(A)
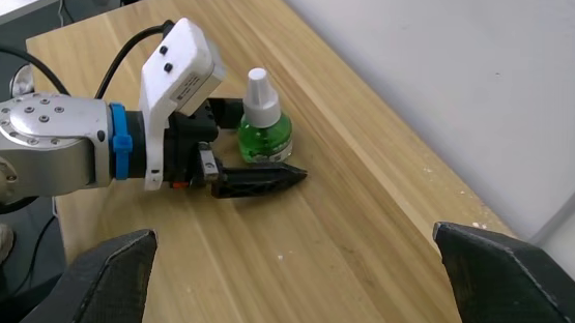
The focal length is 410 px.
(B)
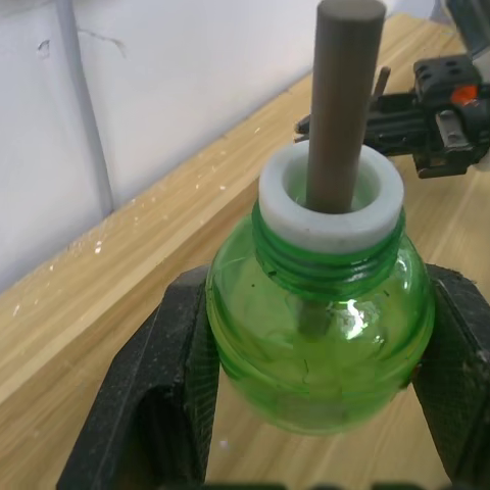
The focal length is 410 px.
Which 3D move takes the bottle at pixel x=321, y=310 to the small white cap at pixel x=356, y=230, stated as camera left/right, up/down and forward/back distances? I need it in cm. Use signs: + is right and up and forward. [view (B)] [0.4, 1.3, -0.7]
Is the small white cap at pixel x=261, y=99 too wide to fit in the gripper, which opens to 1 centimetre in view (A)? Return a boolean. True
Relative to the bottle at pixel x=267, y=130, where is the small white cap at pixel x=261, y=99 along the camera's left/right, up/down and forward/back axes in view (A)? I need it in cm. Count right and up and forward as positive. [-0.4, 1.9, -1.7]
